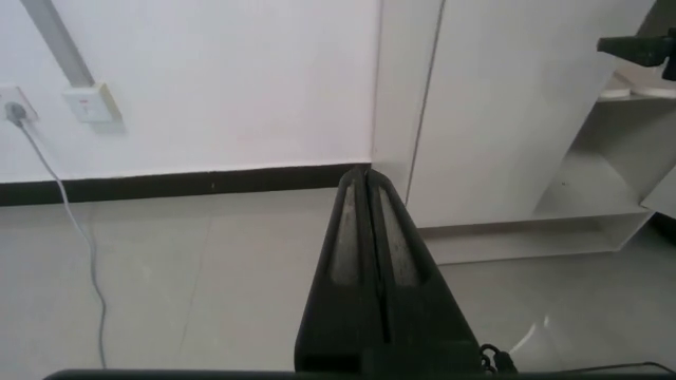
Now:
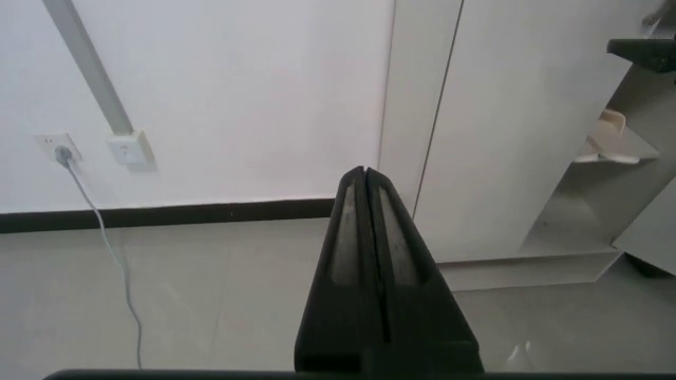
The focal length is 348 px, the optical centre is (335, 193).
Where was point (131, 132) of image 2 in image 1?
[91, 84]
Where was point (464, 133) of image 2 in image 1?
[475, 46]
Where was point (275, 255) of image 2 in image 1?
[260, 229]
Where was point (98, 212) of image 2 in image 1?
[61, 184]
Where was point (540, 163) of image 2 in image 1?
[564, 91]
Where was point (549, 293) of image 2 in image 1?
[568, 265]
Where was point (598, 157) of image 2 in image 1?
[630, 94]
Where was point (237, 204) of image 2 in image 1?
[217, 172]
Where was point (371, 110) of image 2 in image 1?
[364, 57]
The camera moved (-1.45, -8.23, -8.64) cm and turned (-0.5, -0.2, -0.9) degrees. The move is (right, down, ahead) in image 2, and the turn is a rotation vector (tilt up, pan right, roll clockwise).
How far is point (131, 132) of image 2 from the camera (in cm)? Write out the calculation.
In image 1: (91, 84)
Lens distortion: small
With the camera's turn undone = (91, 84) rotated by (0.5, 0.2, 0.9) degrees = (94, 77)
Shift in y = 77 - 132 = -55 px
Pixels from centre = 77 - 193 = -116 px
Depth = (focal length × move down - pixels from centre × move ahead) / shift = (348 × (-8.23) - (-116) × (-8.64)) / (-55) = (-2864.04 - 1002.24) / (-55) = -3866.28 / (-55) = 70.3 cm
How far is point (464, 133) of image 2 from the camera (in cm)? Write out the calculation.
In image 1: (475, 46)
Lens distortion: small
With the camera's turn undone = (475, 46) rotated by (0.5, 0.2, 0.9) degrees = (479, 44)
Shift in y = 44 - 133 = -89 px
Pixels from centre = 44 - 193 = -149 px
Depth = (focal length × move down - pixels from centre × move ahead) / shift = (348 × (-8.23) - (-149) × (-8.64)) / (-89) = (-2864.04 - 1287.36) / (-89) = -4151.4 / (-89) = 46.6 cm
